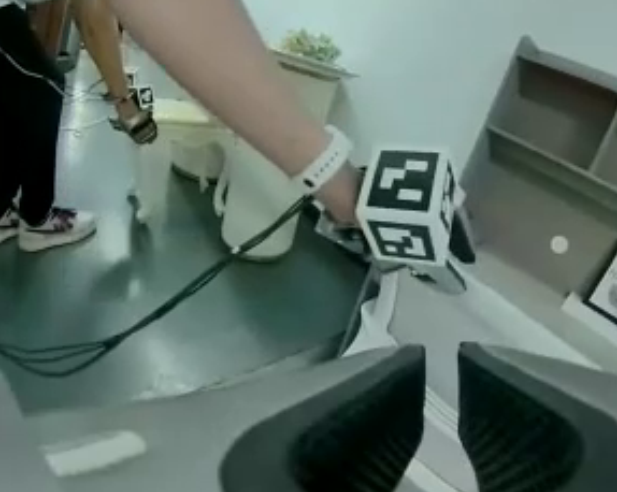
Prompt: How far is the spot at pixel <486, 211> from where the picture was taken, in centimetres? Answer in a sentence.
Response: The range from the camera to the spot at pixel <486, 211> is 86.8 cm.

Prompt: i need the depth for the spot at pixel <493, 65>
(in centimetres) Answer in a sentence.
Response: The spot at pixel <493, 65> sits 75.5 cm from the camera.

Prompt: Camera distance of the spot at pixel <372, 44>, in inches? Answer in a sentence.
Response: The spot at pixel <372, 44> sits 45.1 in from the camera.

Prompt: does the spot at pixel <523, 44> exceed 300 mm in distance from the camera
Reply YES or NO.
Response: YES.

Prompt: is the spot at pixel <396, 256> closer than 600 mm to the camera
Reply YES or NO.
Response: YES.

